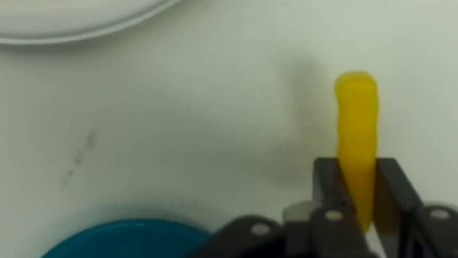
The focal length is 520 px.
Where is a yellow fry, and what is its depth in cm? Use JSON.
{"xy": [358, 118], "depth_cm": 16.0}
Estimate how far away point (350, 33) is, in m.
0.184
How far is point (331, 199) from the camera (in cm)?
13.9
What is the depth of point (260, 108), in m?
0.190
